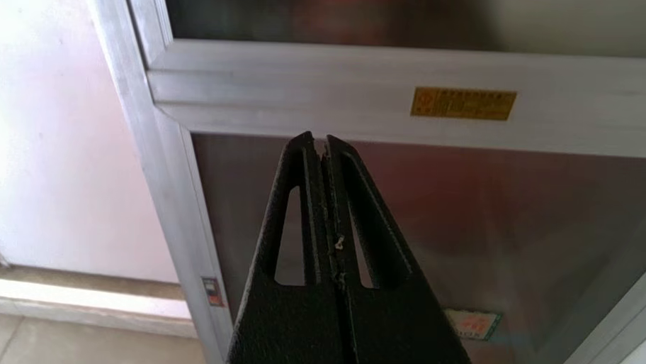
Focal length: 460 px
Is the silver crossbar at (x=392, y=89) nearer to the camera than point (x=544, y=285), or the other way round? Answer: The silver crossbar at (x=392, y=89)
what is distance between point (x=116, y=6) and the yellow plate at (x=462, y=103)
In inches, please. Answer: 12.9 inches
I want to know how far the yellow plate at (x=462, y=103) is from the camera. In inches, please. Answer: 17.1 inches
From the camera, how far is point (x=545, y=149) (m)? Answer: 0.461 metres
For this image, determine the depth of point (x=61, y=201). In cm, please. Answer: 96.1 centimetres
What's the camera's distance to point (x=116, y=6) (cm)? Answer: 40.0 centimetres
